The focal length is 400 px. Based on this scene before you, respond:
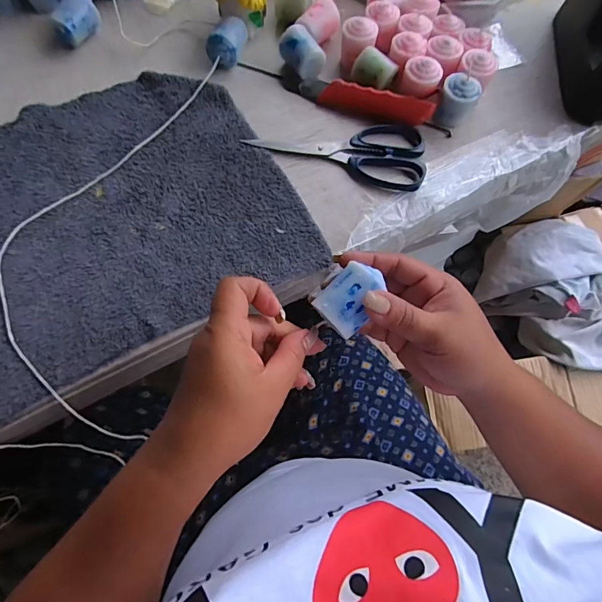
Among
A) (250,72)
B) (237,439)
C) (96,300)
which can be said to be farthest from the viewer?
(250,72)

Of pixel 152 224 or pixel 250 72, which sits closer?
pixel 152 224

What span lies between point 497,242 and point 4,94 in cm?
76.3

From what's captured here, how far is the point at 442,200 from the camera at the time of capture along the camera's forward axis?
0.395 m

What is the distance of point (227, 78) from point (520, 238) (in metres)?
0.564

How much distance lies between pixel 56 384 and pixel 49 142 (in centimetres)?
24.6

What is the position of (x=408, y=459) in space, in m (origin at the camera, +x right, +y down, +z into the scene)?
(0.109, 0.161, 0.403)

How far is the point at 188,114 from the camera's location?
41.7cm

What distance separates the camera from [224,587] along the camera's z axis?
0.198 m

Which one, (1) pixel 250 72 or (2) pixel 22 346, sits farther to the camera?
(1) pixel 250 72

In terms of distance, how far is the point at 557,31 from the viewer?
0.486 m

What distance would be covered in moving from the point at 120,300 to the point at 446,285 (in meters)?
0.260

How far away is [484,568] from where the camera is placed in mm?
188

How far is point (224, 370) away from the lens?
0.218 m

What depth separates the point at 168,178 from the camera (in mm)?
386

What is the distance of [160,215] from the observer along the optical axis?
36.9 cm

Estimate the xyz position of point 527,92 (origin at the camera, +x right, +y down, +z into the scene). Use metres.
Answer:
(0.262, -0.241, 0.460)

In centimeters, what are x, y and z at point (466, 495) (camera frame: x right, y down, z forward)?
(9.4, 11.0, 22.5)

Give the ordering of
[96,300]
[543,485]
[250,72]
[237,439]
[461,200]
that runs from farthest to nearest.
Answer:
[250,72] > [461,200] > [96,300] > [543,485] > [237,439]

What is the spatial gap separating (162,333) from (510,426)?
0.897 ft

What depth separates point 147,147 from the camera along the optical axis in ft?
1.309

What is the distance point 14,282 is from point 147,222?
0.391ft

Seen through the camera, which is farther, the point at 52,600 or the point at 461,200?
the point at 461,200
